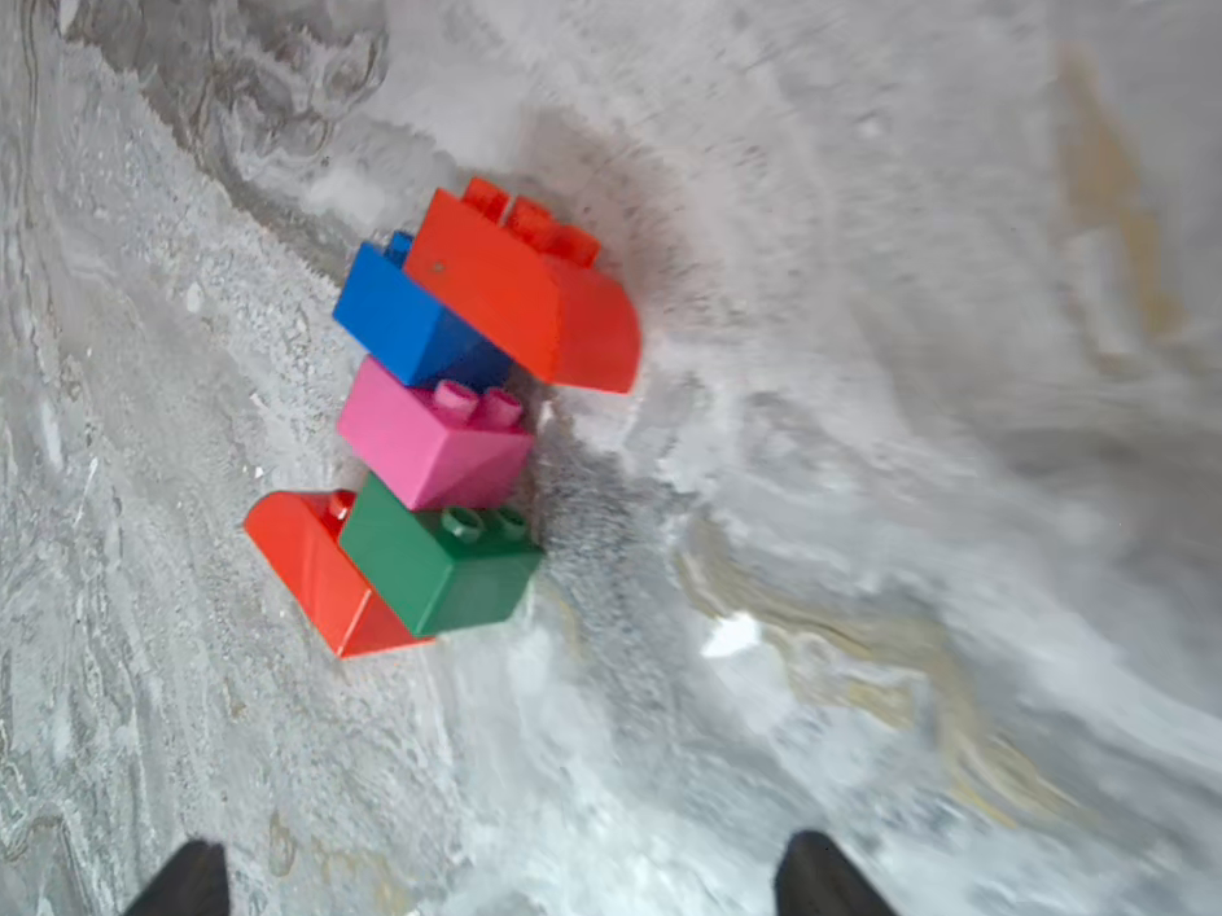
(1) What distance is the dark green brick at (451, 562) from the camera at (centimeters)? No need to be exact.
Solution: 18 centimeters
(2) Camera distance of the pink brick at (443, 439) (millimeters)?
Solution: 178 millimeters
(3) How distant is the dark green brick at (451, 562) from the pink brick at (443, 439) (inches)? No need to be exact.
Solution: 1 inch
